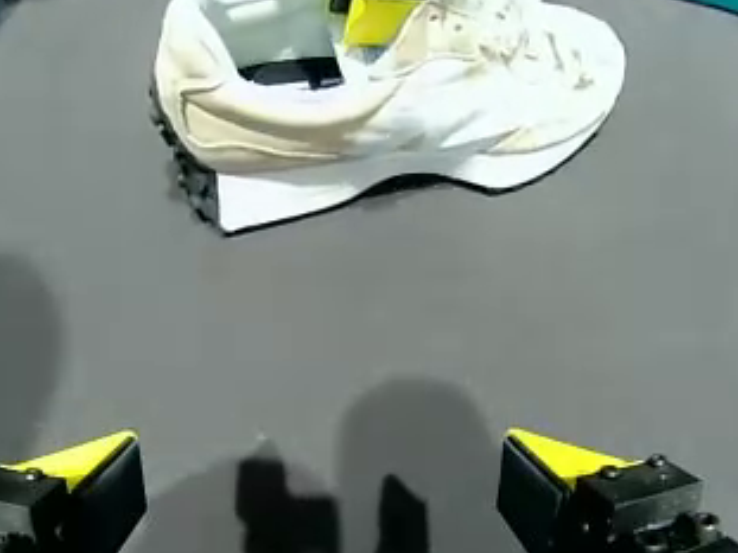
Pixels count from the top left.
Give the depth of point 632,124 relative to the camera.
About 12.6 in
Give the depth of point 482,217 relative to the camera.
About 11.0 in
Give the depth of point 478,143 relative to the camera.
About 10.0 in
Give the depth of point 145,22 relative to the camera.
About 13.0 in
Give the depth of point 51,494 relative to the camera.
About 2.6 in
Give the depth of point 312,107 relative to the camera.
About 8.0 in
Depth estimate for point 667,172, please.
About 12.0 in
